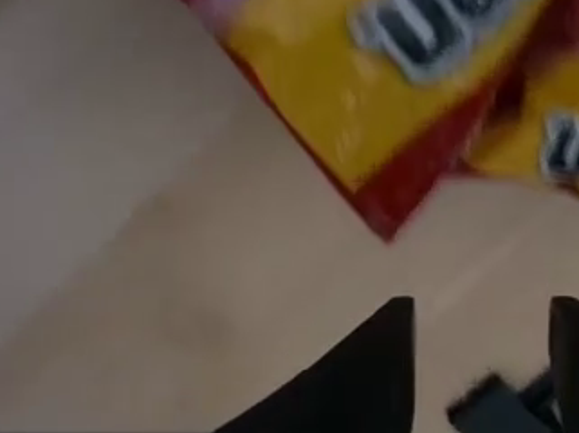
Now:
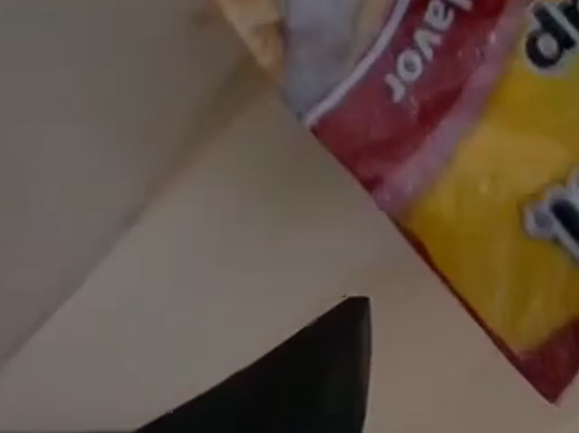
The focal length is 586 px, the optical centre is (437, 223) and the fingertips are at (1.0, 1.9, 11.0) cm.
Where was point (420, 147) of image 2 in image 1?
out of view
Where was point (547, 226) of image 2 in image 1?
[373, 34]
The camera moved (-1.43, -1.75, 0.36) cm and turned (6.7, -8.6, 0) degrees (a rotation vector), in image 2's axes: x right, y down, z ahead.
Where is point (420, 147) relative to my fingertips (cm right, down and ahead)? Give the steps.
Match in image 1: out of view, so can't triangulate
Estimated depth: about 9.8 cm
Right of the camera = (x - centre x) * depth / focal length = (420 - 437) * 9.8 / 586 = -0.3 cm
Down from the camera = (y - centre y) * depth / focal length = (147 - 223) * 9.8 / 586 = -1.3 cm
From the fingertips = (right, down, depth) - fingertips = (-0.3, -1.3, 9.8) - (1.0, 1.9, 11.0) = (-1.3, -3.2, -1.2) cm
Between the fingers? no
